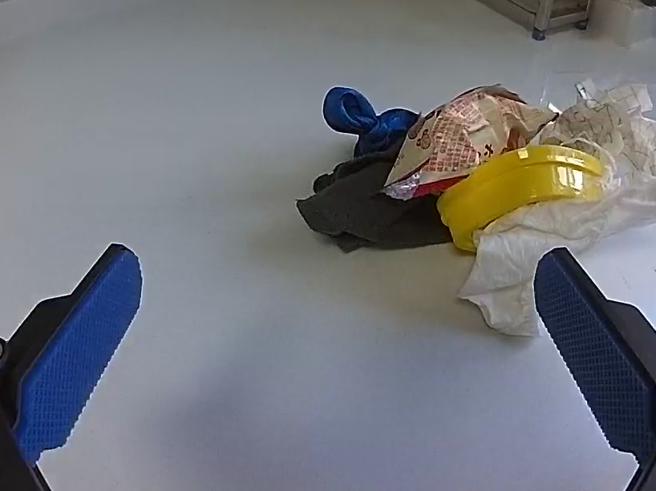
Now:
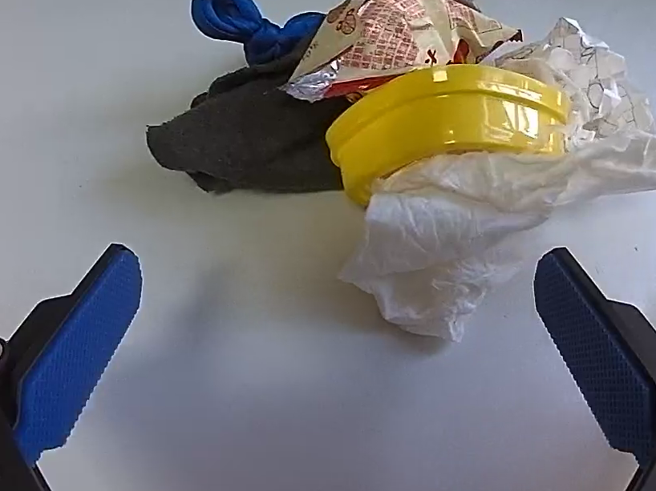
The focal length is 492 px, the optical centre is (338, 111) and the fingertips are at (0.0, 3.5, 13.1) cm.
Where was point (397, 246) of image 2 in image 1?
[499, 267]
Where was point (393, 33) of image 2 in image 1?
[457, 142]
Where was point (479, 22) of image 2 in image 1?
[525, 112]
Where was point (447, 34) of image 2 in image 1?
[500, 127]
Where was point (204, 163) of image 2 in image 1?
[349, 226]
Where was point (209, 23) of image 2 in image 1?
[341, 119]
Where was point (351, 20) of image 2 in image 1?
[426, 137]
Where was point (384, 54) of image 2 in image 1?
[452, 159]
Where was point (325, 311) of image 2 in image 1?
[432, 331]
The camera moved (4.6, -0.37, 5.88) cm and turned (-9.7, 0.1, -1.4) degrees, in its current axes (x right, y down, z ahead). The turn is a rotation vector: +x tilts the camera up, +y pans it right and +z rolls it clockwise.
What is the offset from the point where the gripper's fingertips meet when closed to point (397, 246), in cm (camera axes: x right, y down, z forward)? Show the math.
Match in image 1: (499, 267)
Lens distortion: too large to triangulate
Estimated depth ~ 12.9 cm
Right of the camera = (x - centre x) * depth / focal length = (397 - 338) * 12.9 / 492 = 1.5 cm
Down from the camera = (y - centre y) * depth / focal length = (246 - 111) * 12.9 / 492 = 3.5 cm
From the fingertips = (right, down, depth) - fingertips = (1.5, 3.5, 12.9) - (0.0, 3.5, 13.1) = (1.5, 0.0, -0.2) cm
Is that point where the fingertips would close? yes
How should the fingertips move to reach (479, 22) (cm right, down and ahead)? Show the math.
Match in image 1: (525, 112)
Lens distortion: too large to triangulate
Estimated depth ~ 19.9 cm
Right of the camera ~ 6.0 cm
Down from the camera ~ -3.8 cm
From the fingertips = (right, down, depth) - fingertips = (6.0, -3.8, 19.9) - (0.0, 3.5, 13.1) = (6.0, -7.3, 6.8) cm
Is that point where the fingertips would close? no
